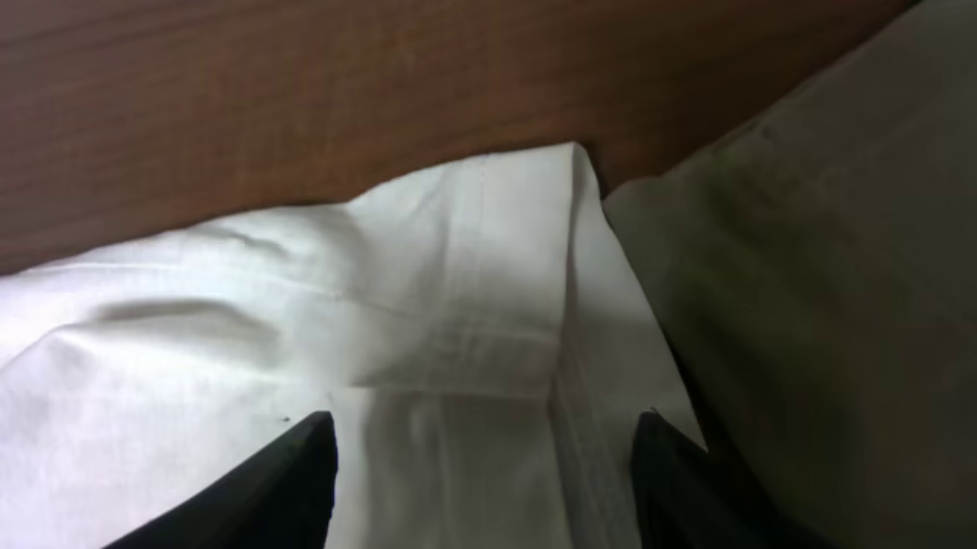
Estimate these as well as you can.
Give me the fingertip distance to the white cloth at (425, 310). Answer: 3.6 cm.
